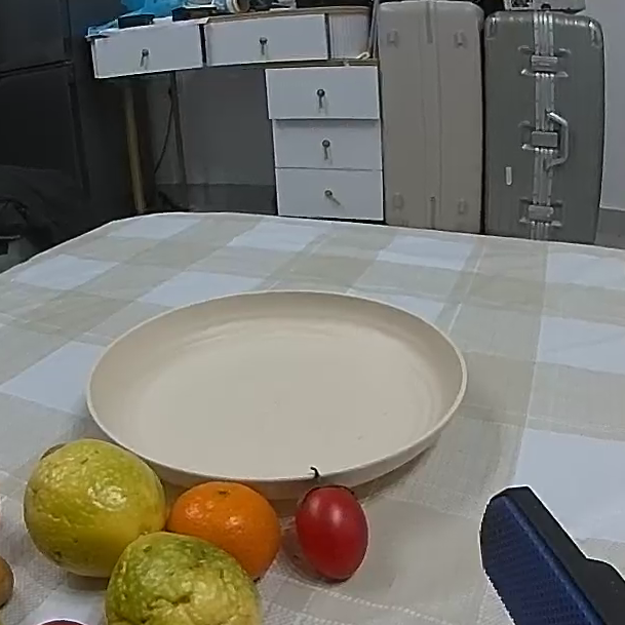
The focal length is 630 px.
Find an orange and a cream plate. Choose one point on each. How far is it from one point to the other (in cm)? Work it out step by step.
Orange: pixel (229, 515), depth ~ 23.5 cm
Cream plate: pixel (280, 390), depth ~ 37.9 cm
Offset in the image plane ~ 4.6 cm
Depth offset = 37.9 - 23.5 = 14.4 cm
Straight-line distance = sqrt(offset in the image plane**2 + depth offset**2) = sqrt(4.6**2 + 14.4**2) = 15.1 cm
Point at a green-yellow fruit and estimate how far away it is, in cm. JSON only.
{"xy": [91, 497], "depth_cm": 22.9}
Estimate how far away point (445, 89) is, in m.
1.953
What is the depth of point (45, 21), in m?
2.246
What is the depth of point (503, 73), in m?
1.848
